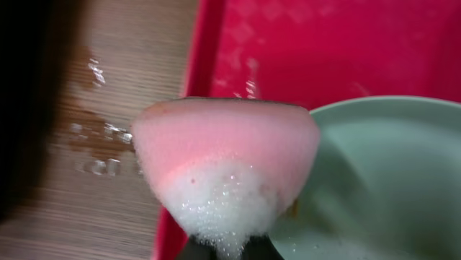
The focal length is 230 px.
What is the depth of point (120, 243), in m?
0.150
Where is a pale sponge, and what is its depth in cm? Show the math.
Position in the image: (226, 150)
Opposite edges: (165, 206), (279, 104)
Span in pixels = √((279 - 165)² + (206 - 104)²) = 153 px
Real span ≈ 5.3 cm
Depth = focal length · real span / span in pixels = 230 · 5.3 / 153 = 8.0 cm
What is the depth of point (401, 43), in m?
0.143
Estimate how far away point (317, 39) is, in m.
0.148
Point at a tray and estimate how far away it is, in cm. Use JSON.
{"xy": [311, 53], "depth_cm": 14.8}
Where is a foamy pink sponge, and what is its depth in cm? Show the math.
Position in the image: (192, 132)
Opposite edges: (134, 144), (312, 160)
Span in pixels = √((312 - 134)² + (160 - 144)²) = 179 px
Real span ≈ 6.7 cm
Depth = focal length · real span / span in pixels = 230 · 6.7 / 179 = 8.6 cm
